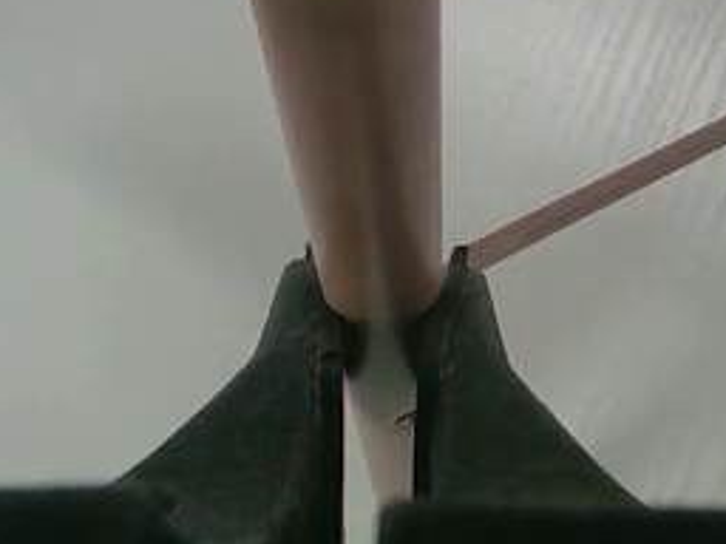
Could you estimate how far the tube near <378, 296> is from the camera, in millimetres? Close to 120 millimeters.
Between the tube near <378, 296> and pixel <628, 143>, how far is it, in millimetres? About 168 millimeters.
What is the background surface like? It is a plain, pale greyish-white surface with faint streaks at the upper right.
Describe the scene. Two dark gripper jaws reach up from the bottom of the view, with a smooth, brownish, rounded object between their tips. A thin, straight brown strip extends from near the right jaw towards the right edge. The background is a pale, greyish-white surface.
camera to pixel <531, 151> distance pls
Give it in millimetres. 288 millimeters from the camera.
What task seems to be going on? The gripper seems to be grasping or holding a smooth brownish object between its jaws.
